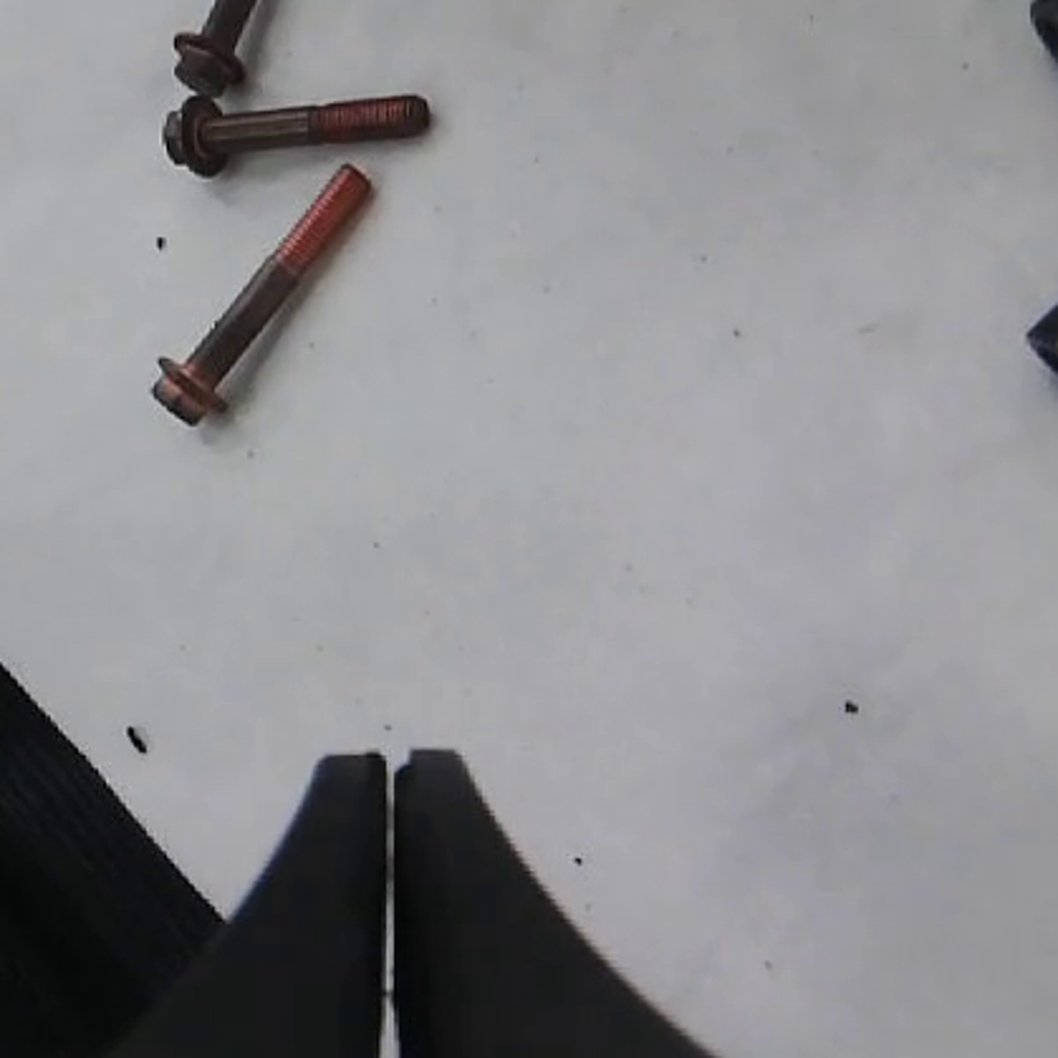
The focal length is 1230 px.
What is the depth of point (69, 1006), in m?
0.282
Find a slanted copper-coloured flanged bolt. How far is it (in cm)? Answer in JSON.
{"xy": [185, 385], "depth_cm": 29.8}
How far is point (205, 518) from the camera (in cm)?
30.3
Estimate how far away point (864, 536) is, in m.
0.217
